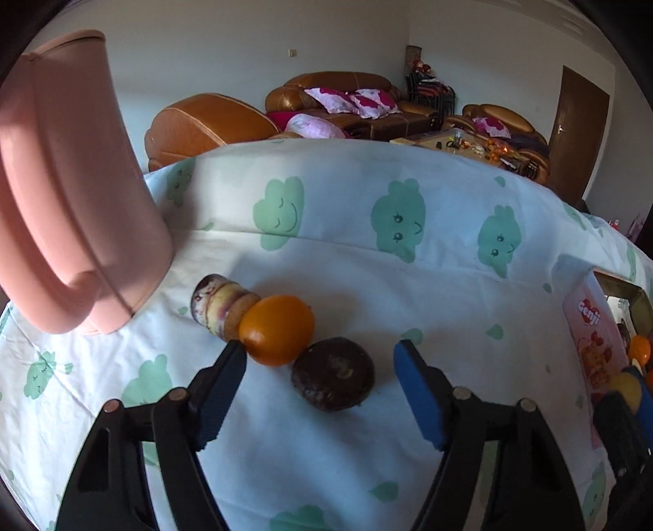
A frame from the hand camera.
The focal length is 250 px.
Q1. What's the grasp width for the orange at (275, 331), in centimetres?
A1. About 3.7 cm

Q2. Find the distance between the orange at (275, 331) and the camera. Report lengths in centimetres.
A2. About 11.3 cm

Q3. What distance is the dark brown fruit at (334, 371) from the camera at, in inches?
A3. About 4.1 in

